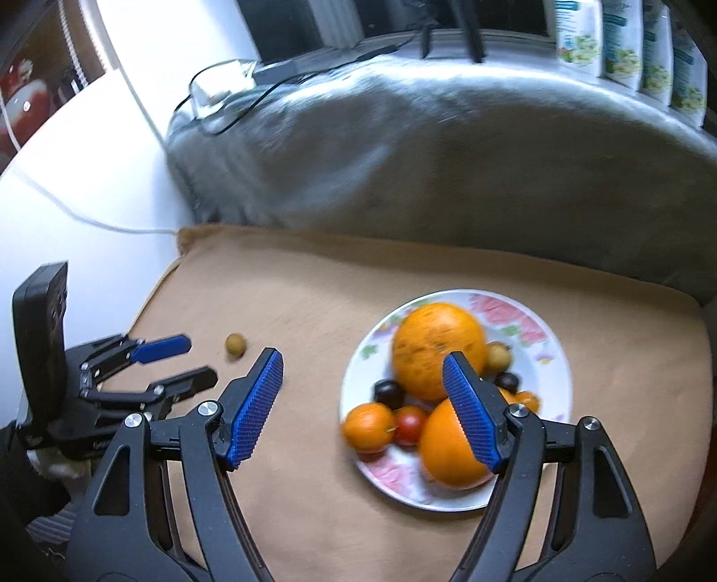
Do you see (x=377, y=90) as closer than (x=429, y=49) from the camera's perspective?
Yes

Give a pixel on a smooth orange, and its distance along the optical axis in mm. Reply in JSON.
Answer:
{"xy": [448, 448], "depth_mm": 135}

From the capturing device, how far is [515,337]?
204 millimetres

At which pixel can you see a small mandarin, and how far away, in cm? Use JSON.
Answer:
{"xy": [369, 425], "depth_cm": 16.3}

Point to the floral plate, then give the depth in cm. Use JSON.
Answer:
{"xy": [538, 323], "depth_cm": 19.2}

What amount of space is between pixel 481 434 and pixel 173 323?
431 millimetres

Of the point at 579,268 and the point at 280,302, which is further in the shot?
the point at 280,302

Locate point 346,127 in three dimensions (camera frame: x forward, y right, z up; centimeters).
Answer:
(21.8, -1.3, 13.8)

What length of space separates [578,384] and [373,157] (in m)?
0.271

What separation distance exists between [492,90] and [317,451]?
319 mm

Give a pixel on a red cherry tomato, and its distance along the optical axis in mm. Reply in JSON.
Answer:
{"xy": [410, 425], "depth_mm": 177}

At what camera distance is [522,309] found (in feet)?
0.669

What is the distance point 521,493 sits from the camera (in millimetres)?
41

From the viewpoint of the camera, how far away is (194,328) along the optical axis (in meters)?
0.335

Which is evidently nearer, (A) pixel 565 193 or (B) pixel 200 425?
(B) pixel 200 425

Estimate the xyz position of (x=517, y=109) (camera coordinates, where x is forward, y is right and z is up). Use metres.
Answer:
(0.144, 0.111, 0.123)

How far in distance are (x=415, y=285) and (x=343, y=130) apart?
0.553 ft

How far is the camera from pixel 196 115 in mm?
360

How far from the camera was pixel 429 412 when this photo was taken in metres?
0.189

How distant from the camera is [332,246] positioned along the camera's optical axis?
0.350m

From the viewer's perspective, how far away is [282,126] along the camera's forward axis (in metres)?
0.238
